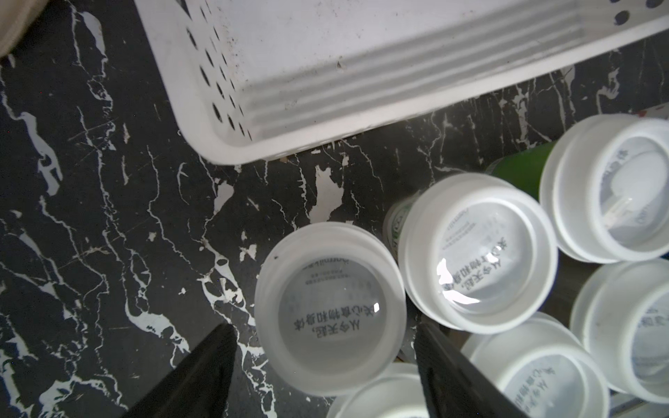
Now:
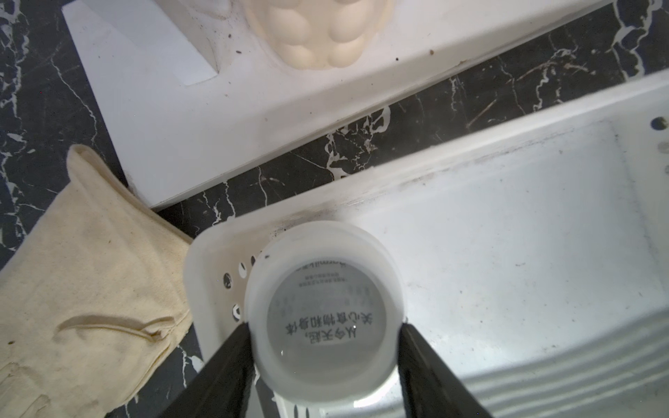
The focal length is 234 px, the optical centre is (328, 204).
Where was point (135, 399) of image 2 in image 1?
on the gripper
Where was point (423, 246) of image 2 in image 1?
out of view
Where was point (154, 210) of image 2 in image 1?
out of view
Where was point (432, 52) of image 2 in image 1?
out of view
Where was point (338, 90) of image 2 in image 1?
out of view
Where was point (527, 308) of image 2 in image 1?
out of view
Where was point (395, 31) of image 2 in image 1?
out of view
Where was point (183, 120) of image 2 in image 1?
out of view
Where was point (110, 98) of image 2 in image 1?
out of view
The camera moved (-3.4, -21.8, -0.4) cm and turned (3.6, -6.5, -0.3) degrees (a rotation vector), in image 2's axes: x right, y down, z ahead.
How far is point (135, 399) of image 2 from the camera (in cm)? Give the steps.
Match in image 1: it moves with the camera, so can't triangulate
Depth by eye ~ 5.2 cm
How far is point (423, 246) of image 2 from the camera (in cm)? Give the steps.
Match in image 1: out of view, so can't triangulate
Depth by eye ~ 16.2 cm
